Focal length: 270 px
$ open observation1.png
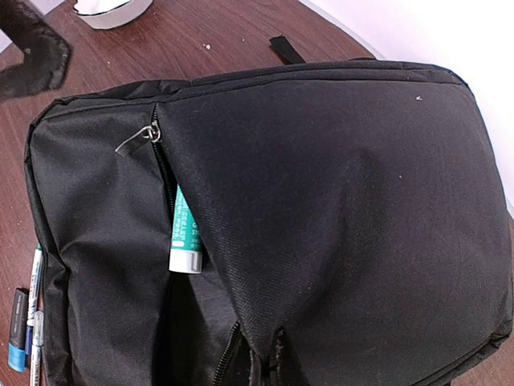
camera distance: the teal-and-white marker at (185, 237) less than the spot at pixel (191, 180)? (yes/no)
No.

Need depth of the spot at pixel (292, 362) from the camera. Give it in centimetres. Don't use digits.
Seven centimetres.

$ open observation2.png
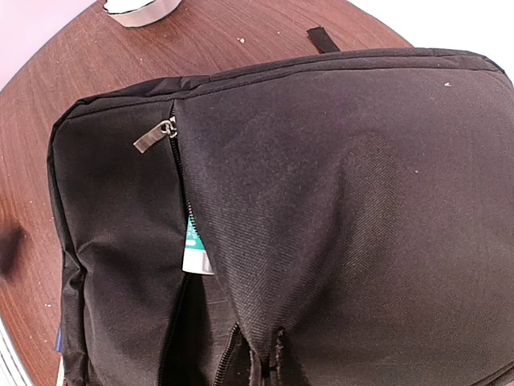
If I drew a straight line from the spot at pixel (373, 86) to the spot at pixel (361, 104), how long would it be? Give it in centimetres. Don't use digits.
Three centimetres.

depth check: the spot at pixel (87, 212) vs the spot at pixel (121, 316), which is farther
The spot at pixel (87, 212).

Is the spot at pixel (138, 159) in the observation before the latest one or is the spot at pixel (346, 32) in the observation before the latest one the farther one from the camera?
The spot at pixel (346, 32) in the observation before the latest one.

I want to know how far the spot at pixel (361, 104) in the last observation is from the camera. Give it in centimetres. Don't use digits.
Twenty-one centimetres.

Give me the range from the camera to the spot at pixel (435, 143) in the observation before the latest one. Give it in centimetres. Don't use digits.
Fifteen centimetres.

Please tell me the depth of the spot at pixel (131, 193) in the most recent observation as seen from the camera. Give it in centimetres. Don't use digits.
Eighteen centimetres.

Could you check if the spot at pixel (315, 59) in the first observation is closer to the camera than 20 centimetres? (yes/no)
No.

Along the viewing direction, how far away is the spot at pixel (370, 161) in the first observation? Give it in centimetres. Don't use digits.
Thirteen centimetres.

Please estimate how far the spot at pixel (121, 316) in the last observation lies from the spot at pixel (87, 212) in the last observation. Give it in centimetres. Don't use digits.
Eight centimetres.

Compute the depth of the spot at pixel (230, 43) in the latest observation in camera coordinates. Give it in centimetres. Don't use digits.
Thirty-one centimetres.

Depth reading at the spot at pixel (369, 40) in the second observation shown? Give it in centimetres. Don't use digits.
Thirty centimetres.

